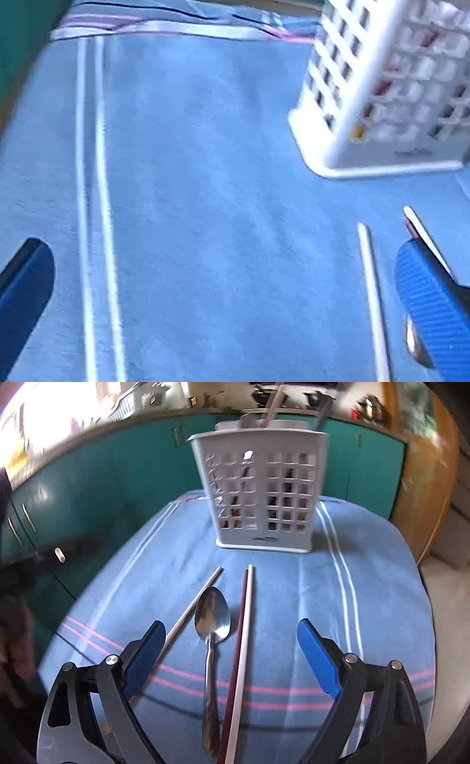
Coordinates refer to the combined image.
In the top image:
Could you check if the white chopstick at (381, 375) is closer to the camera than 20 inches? yep
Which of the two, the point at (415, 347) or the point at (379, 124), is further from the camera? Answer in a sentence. From the camera's viewpoint, the farther of the point at (415, 347) and the point at (379, 124) is the point at (379, 124).
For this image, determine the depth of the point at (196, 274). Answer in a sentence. The point at (196, 274) appears at a camera distance of 9.0 inches.
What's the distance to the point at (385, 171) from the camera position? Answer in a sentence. In this image, the depth of the point at (385, 171) is roughly 11.8 inches.
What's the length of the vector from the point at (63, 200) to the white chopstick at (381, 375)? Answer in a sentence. The straight-line distance between the point at (63, 200) and the white chopstick at (381, 375) is 7.6 inches.
